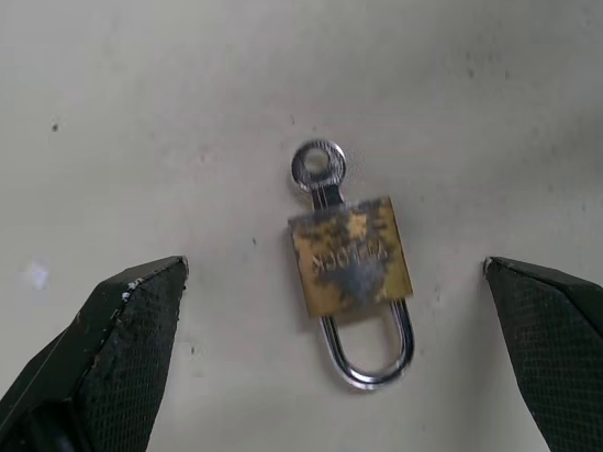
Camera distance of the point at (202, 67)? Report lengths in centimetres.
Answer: 10.7 centimetres
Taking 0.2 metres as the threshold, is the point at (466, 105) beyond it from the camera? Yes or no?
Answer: no
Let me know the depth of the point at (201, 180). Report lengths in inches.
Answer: 4.1 inches
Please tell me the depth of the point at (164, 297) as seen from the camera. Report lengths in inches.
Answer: 3.4 inches
